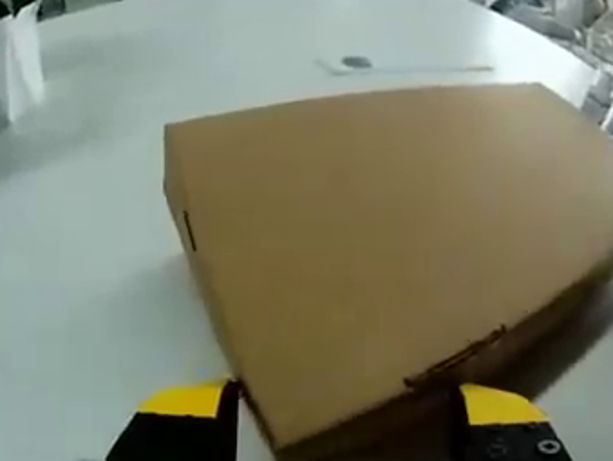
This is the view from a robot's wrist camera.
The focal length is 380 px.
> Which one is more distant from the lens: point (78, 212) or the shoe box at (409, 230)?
Point (78, 212) is more distant.
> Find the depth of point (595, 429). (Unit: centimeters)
It's about 16 cm away.
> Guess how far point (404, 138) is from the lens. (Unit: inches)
Depth: 7 in.
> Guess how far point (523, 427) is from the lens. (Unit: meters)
0.07 m, roughly.
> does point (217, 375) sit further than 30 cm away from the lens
No.
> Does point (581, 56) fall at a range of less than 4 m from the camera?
Yes.
